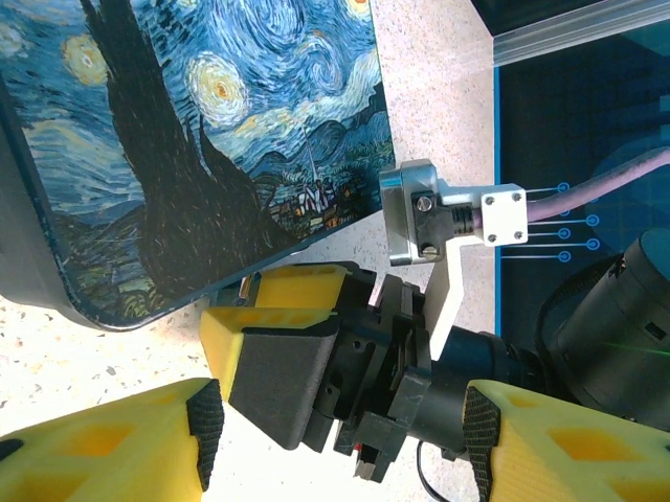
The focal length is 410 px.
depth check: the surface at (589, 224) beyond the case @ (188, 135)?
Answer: yes
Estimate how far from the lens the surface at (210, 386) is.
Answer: 87 mm
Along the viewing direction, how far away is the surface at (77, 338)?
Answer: 164 mm
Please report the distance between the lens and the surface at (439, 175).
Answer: 468 mm
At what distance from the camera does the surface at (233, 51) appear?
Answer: 135 mm
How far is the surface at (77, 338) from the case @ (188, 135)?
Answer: 102 mm
